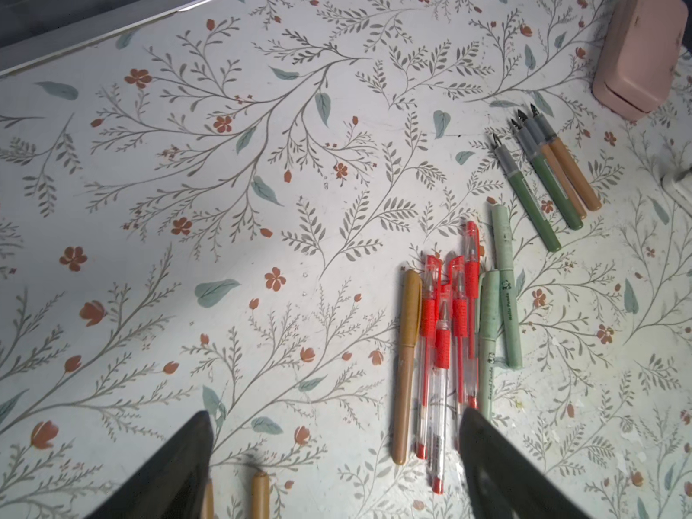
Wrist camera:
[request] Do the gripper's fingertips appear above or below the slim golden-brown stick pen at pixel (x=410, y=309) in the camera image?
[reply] Below.
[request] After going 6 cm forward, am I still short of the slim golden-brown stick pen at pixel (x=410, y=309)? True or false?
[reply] True.
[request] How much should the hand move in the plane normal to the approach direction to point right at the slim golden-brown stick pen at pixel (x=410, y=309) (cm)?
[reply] Right by 6.1 cm, down by 5.0 cm.
